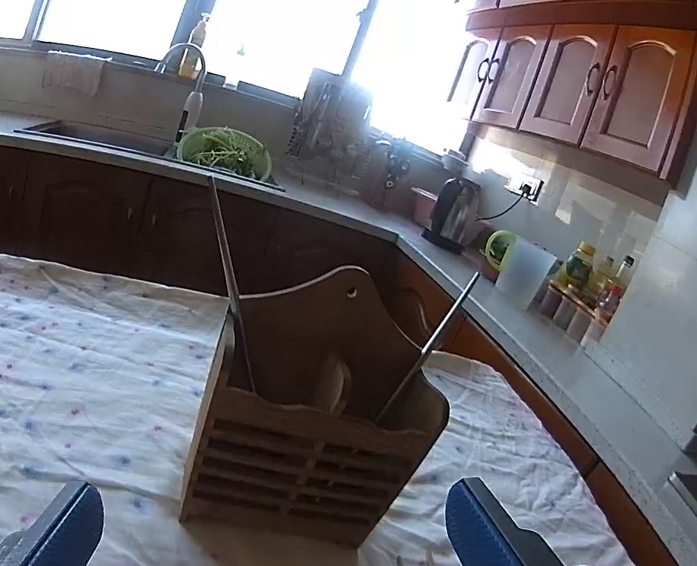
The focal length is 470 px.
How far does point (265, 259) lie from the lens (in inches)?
51.84

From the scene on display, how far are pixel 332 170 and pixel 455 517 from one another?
5.336ft

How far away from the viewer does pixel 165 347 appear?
0.455m

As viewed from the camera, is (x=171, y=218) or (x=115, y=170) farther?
(x=171, y=218)

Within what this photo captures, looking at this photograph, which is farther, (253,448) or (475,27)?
(475,27)

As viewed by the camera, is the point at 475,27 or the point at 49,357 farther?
the point at 475,27

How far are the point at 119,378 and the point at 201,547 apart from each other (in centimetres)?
18.8

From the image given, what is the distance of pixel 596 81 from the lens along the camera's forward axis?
1088mm

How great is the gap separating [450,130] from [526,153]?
435mm

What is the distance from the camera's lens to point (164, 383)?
40.2cm

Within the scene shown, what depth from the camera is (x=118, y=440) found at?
0.311m

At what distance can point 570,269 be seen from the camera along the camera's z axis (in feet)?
4.276

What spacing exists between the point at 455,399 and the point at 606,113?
36.44 inches

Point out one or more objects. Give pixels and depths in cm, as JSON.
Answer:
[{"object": "wooden utensil holder", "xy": [308, 463], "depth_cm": 27.1}]

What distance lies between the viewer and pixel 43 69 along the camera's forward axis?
1342 mm

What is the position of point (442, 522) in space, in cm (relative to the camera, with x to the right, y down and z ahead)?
(9.1, 21.0, 37.8)

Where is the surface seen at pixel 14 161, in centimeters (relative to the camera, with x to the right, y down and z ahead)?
(-85.0, -36.0, 98.4)

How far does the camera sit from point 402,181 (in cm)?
176.0
